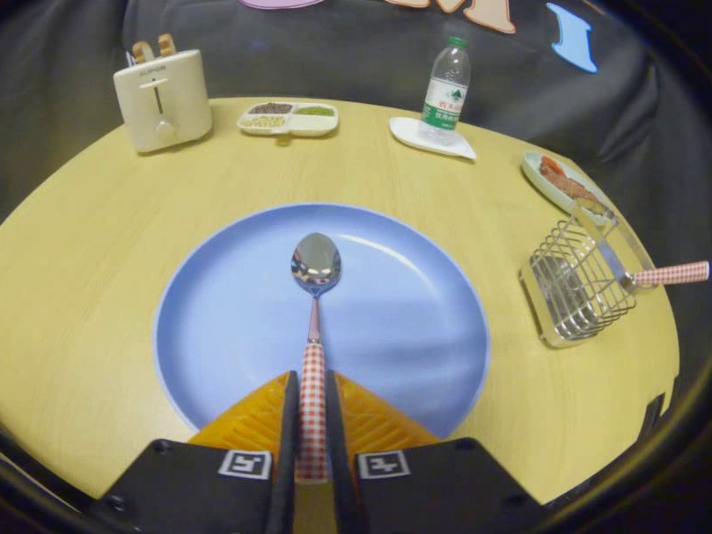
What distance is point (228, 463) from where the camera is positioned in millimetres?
56

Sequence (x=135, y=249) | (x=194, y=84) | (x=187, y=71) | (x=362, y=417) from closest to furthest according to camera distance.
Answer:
(x=362, y=417) < (x=135, y=249) < (x=187, y=71) < (x=194, y=84)

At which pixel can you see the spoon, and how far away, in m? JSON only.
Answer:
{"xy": [314, 322], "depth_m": 0.179}

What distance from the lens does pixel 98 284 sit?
18.2 centimetres

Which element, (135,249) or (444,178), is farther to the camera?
(444,178)

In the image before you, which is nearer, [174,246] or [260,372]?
[260,372]

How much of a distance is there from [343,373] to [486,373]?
3.57 inches

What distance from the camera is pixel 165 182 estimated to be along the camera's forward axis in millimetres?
281

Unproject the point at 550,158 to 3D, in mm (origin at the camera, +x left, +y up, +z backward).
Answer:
(-397, 239, -437)

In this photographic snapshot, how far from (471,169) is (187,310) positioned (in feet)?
1.391

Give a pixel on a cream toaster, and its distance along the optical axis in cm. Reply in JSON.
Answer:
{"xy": [163, 100], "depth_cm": 25.6}

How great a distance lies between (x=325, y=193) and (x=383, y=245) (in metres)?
0.109

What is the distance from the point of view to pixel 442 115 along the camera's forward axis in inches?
15.08

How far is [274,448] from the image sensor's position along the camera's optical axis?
75 millimetres

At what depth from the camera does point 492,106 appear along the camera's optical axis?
0.575 m

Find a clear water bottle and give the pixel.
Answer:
[448,91]

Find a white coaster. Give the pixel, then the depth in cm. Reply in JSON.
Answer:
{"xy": [407, 130], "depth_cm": 44.8}

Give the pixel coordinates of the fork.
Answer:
(666, 274)

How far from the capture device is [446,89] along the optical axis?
0.345 metres

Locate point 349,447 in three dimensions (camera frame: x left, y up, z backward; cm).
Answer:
(0.0, -6.9, -7.8)

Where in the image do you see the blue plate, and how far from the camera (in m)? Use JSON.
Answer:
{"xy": [402, 322], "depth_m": 0.202}

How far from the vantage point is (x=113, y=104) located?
44.3 centimetres

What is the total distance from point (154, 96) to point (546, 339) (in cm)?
55.1
